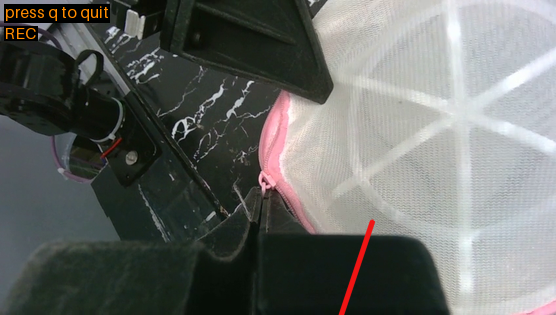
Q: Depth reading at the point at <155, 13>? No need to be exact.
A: about 114 millimetres
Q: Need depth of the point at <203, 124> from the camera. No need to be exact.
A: about 343 millimetres
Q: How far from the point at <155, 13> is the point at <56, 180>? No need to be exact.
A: about 427 millimetres
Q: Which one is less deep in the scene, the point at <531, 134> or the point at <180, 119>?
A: the point at <531, 134>
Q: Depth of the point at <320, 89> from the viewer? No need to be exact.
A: about 146 millimetres
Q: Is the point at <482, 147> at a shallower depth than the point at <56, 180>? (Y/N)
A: Y
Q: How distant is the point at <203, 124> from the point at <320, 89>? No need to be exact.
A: about 227 millimetres
